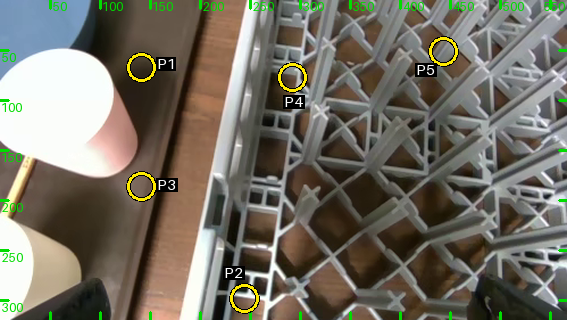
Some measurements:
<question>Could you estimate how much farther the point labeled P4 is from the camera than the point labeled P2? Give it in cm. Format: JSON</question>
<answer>{"value_cm": 7.6}</answer>
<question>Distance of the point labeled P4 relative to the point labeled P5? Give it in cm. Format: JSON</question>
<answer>{"value_cm": 13.4}</answer>
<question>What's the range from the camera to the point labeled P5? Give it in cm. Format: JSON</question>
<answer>{"value_cm": 32.3}</answer>
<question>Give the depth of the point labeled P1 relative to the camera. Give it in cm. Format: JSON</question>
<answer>{"value_cm": 34.6}</answer>
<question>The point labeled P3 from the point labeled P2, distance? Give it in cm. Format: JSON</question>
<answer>{"value_cm": 12.6}</answer>
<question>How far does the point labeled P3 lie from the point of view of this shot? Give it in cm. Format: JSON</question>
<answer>{"value_cm": 30.6}</answer>
